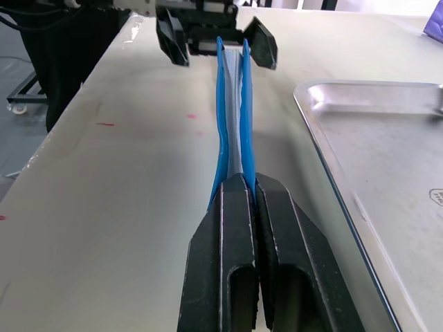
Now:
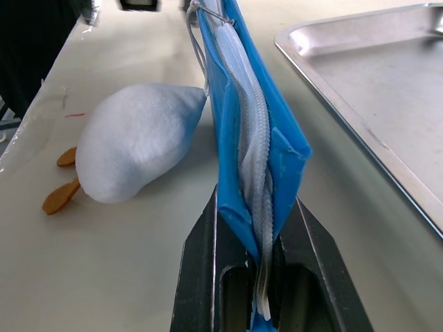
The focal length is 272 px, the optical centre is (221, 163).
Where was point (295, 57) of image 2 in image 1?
[308, 113]
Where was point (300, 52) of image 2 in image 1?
[314, 107]
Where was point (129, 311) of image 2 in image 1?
[121, 314]
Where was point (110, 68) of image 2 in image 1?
[143, 84]
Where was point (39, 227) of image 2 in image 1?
[59, 224]
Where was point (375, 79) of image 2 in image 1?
[376, 146]
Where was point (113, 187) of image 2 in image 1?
moved
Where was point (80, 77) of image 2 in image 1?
[115, 88]
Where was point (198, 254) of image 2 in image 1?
on the gripper
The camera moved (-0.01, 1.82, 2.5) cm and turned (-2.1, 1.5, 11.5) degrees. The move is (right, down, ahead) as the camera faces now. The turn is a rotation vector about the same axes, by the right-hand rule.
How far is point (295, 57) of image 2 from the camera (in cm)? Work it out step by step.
Same point in image 1: (308, 113)
Lens distortion: small
With the camera's turn undone = (308, 113) rotated by (2.1, -1.5, -11.5) degrees = (288, 87)
Disparity in y = 87 - 57 = 30 px
Pixels from centre = 87 - 163 = -76 px
Depth = (focal length * move down - pixels from centre * move ahead) / disparity = (272 * 1.82 - (-76) * 2.5) / 30 = (495.04 - (-190)) / 30 = 685.04 / 30 = 22.8 cm
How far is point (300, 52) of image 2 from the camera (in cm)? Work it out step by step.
Same point in image 1: (314, 107)
Lens distortion: small
With the camera's turn undone = (314, 107) rotated by (2.1, -1.5, -11.5) degrees = (293, 80)
Disparity in y = 80 - 52 = 28 px
Pixels from centre = 80 - 163 = -83 px
Depth = (focal length * move down - pixels from centre * move ahead) / disparity = (272 * 1.82 - (-83) * 2.5) / 28 = (495.04 - (-207.5)) / 28 = 702.54 / 28 = 25.1 cm
